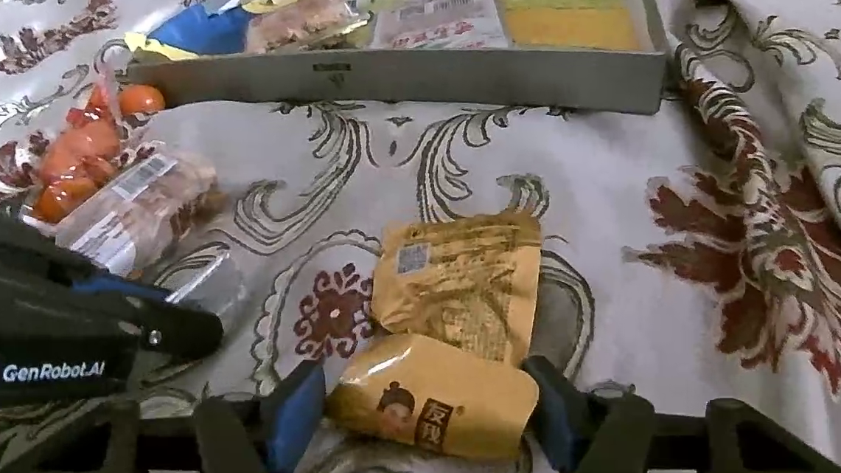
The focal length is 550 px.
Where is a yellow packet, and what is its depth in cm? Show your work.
Pixel: (416, 391)
Opposite edges: (419, 446), (446, 344)
Size in pixels = sqrt((446 - 419)^2 + (446 - 344)^2) = 106 px
True size ≈ 2.5 cm
Distance from the camera = focal length * true size / size in pixels = 550 * 2.5 / 106 = 13.0 cm
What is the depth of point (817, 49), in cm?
21.0
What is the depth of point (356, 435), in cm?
14.9
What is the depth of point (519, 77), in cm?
27.1
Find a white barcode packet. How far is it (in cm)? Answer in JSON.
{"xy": [461, 18], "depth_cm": 34.4}
